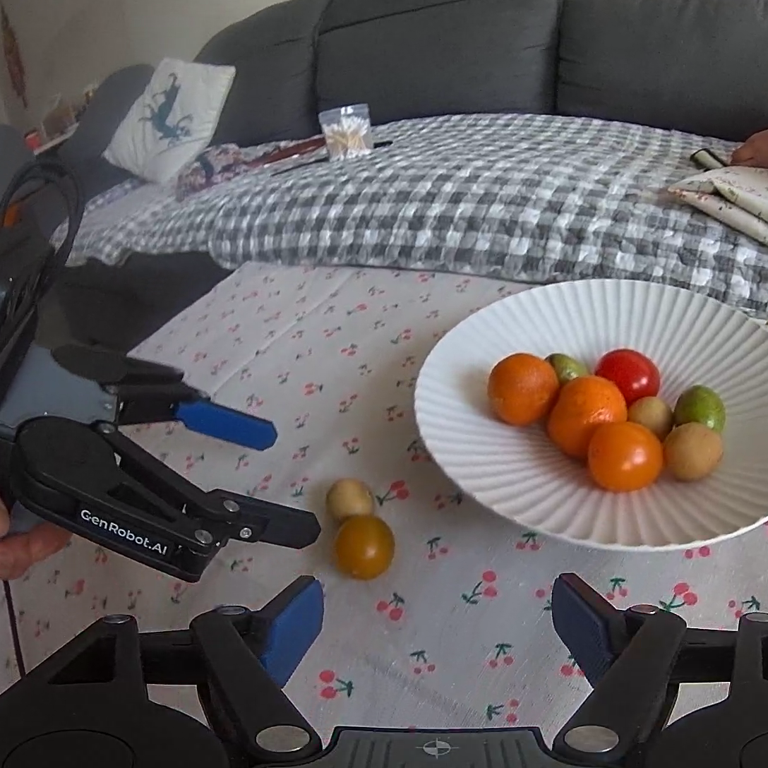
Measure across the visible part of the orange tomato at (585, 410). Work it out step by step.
Physical span ≈ 4.2 cm
Endpoints: (552, 442), (613, 384)
Apparent span = √((613 - 552)² + (442 - 384)²) = 84 px
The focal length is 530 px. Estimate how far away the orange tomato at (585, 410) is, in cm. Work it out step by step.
Distance from the camera = focal length × physical span / apparent span = 530 × 4.2 / 84 = 26.5 cm
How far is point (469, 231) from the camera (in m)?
0.440
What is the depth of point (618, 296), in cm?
32.5
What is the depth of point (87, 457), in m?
0.168
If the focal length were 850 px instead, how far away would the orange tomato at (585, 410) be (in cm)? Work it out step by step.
Distance from the camera = focal length × physical span / apparent span = 850 × 4.2 / 84 = 42.5 cm
